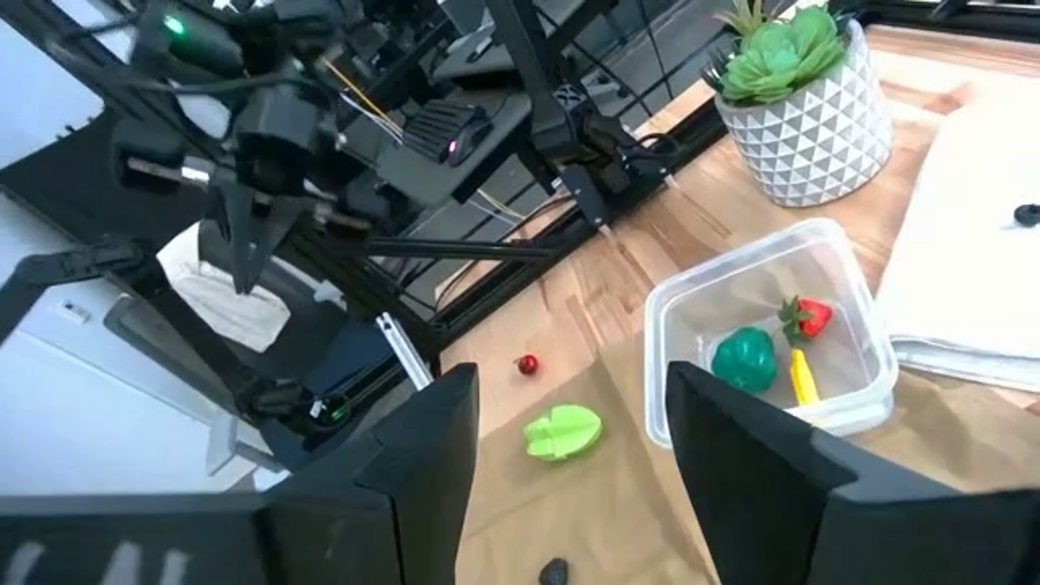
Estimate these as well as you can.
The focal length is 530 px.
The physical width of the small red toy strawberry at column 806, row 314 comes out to 36 mm.
